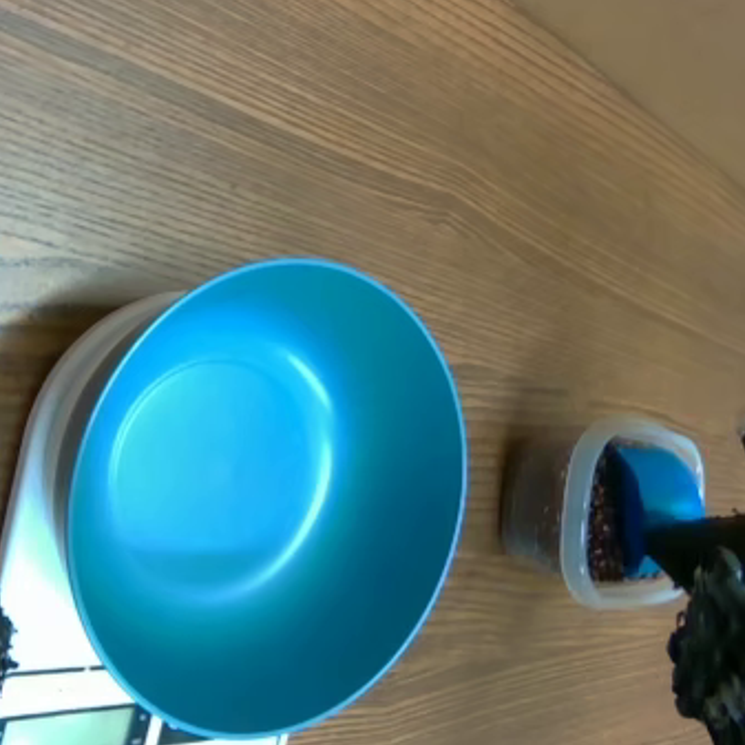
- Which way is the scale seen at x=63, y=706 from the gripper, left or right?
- Should be left.
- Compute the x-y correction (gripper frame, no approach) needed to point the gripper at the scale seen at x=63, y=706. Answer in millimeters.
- To line the gripper up with the scale seen at x=63, y=706 in its own frame, it should move 116 mm to the left and 176 mm down.
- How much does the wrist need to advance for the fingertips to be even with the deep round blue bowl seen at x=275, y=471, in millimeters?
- About 191 mm.
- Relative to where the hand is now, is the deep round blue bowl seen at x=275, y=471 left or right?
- Left, that's it.
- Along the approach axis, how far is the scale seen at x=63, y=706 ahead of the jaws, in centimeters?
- About 12.0 cm along the axis.
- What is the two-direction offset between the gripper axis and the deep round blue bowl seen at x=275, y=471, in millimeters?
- The gripper should go 36 mm to the left and 115 mm down.
